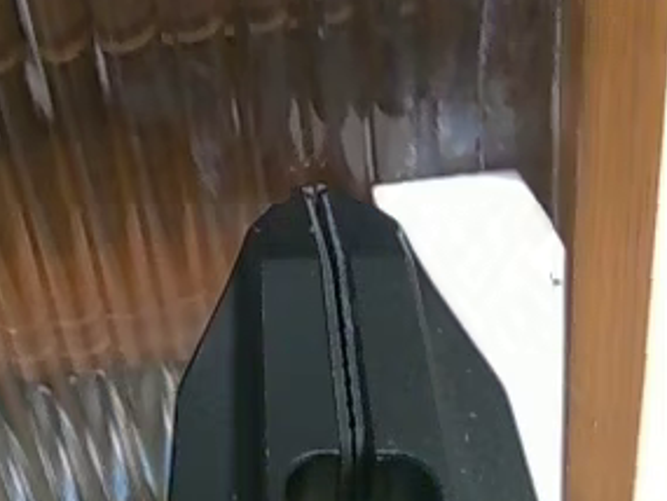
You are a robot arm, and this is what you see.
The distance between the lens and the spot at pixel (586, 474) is 13.7 cm.
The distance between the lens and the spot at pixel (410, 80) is 11.0 cm.
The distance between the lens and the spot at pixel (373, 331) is 7.9 cm.
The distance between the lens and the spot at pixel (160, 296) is 12.4 cm.
